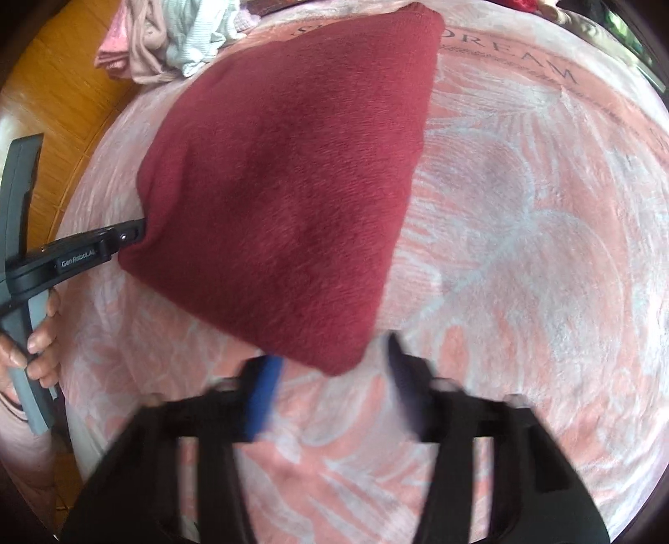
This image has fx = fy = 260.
### Tell me whether the spot at pixel (496, 371) is closer to the camera than the spot at pixel (450, 257). (Y/N)
Y

### Would you say the spot at pixel (532, 127) is behind the spot at pixel (369, 223), depth-wise, from the camera's view? (Y/N)
Y

### From the camera's point of view, is the spot at pixel (441, 65) or the spot at pixel (460, 209) farther away?
The spot at pixel (441, 65)

### What's the camera depth reading for the spot at pixel (485, 292)?
12.3 cm

